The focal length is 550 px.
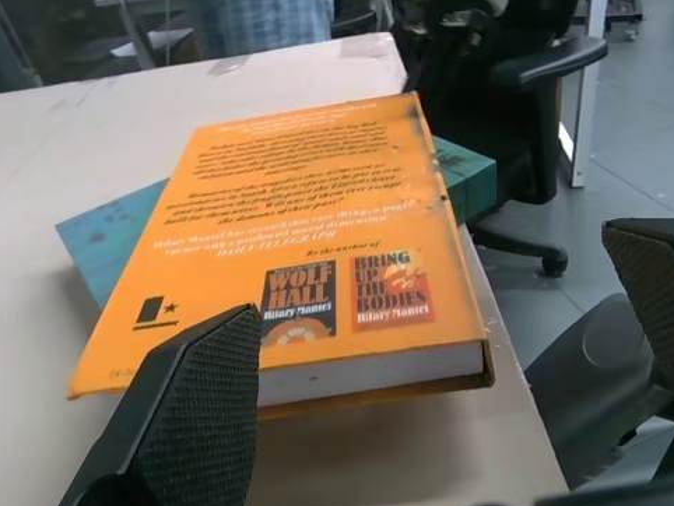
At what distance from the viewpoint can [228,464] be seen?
84mm

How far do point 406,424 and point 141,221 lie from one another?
0.612 feet

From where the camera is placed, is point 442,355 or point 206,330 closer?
point 206,330

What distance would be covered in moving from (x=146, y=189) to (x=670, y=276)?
1.029 ft

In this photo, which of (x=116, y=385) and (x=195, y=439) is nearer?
(x=195, y=439)

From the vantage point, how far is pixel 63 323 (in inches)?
11.40

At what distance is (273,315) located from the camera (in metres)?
0.211

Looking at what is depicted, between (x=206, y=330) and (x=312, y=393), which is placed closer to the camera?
(x=206, y=330)

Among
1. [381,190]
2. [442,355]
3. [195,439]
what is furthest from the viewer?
[381,190]

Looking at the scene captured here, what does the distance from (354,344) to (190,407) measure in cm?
11.8

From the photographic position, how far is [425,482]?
203 millimetres

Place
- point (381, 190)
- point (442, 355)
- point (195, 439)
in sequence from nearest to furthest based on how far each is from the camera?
point (195, 439)
point (442, 355)
point (381, 190)

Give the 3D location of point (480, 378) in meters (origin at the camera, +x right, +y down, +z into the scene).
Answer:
(0.051, 0.045, 0.193)

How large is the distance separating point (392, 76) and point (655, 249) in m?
0.560

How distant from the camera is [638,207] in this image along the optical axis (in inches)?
48.03

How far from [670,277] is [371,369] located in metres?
0.128

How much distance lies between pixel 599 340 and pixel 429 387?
0.281 metres

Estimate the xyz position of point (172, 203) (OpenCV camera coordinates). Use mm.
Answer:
(-86, -26, 297)

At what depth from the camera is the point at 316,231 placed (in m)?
0.250

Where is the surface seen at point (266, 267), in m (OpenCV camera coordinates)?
(-0.029, 0.006, 0.236)

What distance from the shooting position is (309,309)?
0.689 ft

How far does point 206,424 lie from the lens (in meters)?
0.080

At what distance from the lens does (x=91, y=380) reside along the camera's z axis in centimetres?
20.1
